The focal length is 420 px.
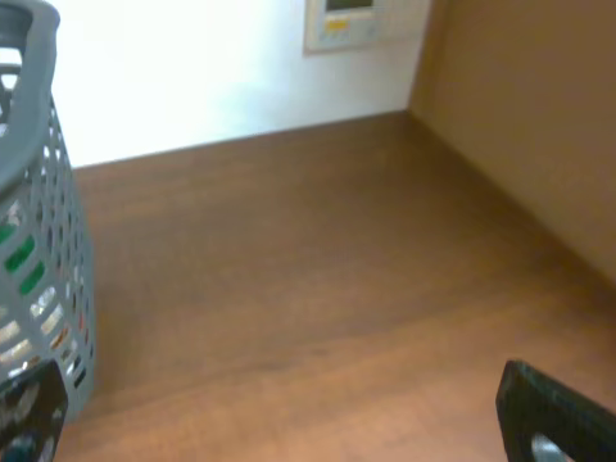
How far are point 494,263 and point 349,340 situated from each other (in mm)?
229

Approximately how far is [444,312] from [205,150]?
17.16 inches

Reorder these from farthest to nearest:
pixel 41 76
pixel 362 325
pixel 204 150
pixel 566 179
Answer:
pixel 204 150
pixel 566 179
pixel 362 325
pixel 41 76

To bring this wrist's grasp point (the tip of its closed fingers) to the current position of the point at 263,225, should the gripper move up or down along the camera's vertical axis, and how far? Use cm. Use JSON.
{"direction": "up", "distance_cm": 4.2}

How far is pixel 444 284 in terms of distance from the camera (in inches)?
20.00

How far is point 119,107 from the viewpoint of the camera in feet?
1.941

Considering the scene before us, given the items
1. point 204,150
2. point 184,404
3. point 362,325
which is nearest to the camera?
point 184,404

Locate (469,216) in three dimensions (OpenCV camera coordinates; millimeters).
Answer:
(228, -21, 603)

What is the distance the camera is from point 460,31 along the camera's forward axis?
2.167ft

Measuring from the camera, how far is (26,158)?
0.180 m

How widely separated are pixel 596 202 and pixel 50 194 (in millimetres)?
594

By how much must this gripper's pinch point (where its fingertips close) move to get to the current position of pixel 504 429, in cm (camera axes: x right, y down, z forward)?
(4.7, 0.7, -0.6)

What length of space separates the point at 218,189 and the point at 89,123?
0.698 ft

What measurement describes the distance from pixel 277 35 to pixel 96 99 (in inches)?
10.97

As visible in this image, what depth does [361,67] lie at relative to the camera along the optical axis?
2.340 ft

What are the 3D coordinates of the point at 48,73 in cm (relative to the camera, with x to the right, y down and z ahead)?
(-15.2, -9.2, 23.4)

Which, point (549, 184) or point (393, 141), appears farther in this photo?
point (393, 141)

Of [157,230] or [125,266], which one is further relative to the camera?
[157,230]

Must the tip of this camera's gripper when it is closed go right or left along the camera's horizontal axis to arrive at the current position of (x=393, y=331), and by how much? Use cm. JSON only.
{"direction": "right", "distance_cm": 9.7}

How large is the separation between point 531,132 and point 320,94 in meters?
0.331

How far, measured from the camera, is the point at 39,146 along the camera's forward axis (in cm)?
18.8

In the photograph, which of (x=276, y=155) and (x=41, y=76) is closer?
(x=41, y=76)

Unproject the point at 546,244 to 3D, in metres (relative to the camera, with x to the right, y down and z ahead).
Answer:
(0.318, 0.018, 0.574)

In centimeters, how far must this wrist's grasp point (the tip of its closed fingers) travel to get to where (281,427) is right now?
31.1

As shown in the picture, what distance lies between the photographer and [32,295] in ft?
0.756

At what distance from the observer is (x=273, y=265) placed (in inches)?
19.99

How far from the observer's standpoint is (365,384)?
0.408 meters
